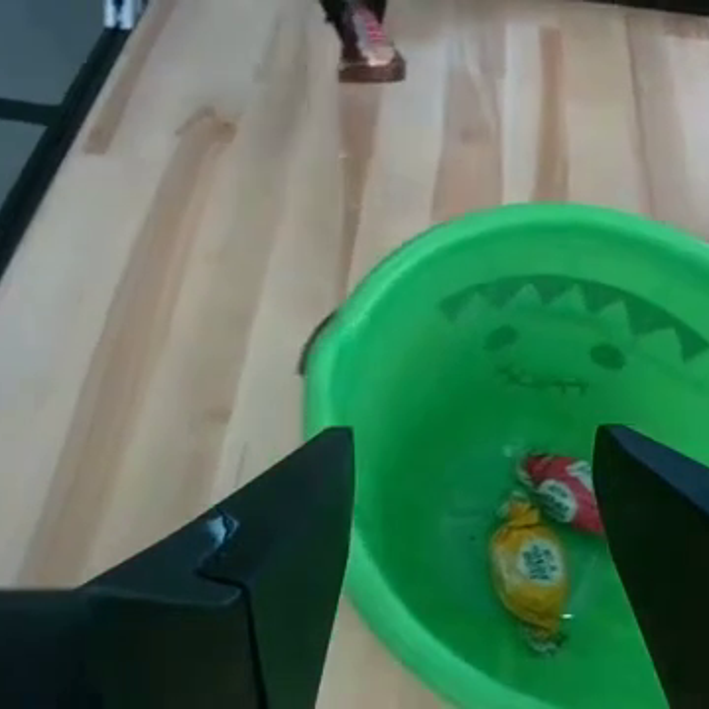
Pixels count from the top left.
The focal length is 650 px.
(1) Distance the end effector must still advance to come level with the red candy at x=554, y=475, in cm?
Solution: Around 15.6 cm to go.
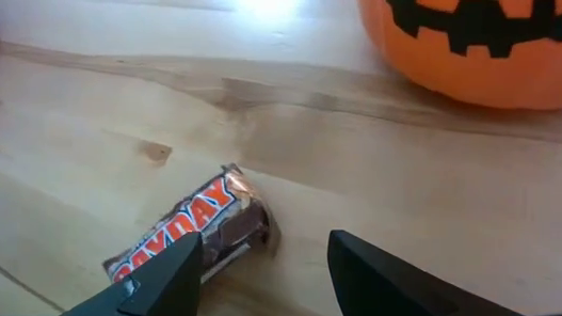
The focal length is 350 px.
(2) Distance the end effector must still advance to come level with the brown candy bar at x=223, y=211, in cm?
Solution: Around 1.7 cm to go.
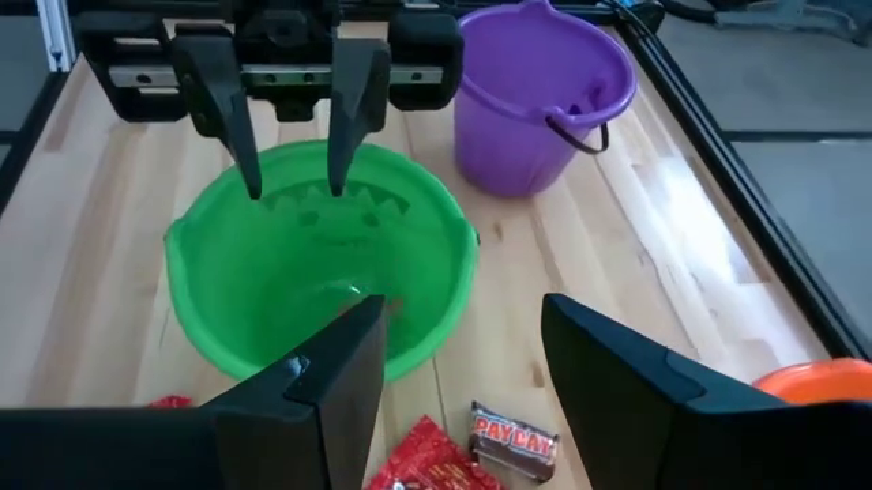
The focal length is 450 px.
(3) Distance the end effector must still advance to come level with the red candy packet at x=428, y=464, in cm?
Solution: Around 14.0 cm to go.
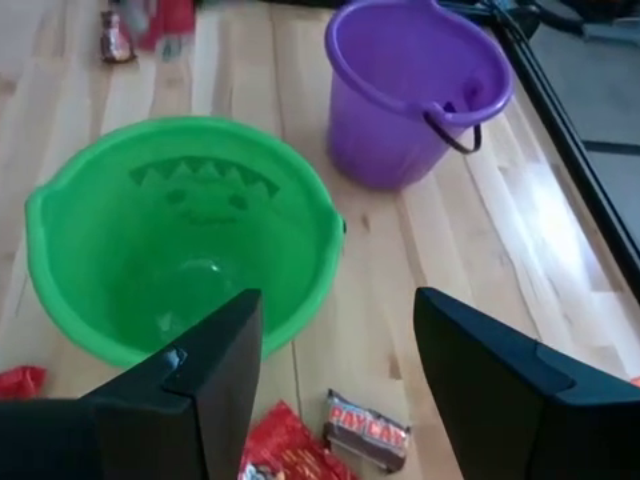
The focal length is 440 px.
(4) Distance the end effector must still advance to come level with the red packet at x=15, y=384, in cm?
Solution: Around 14.1 cm to go.
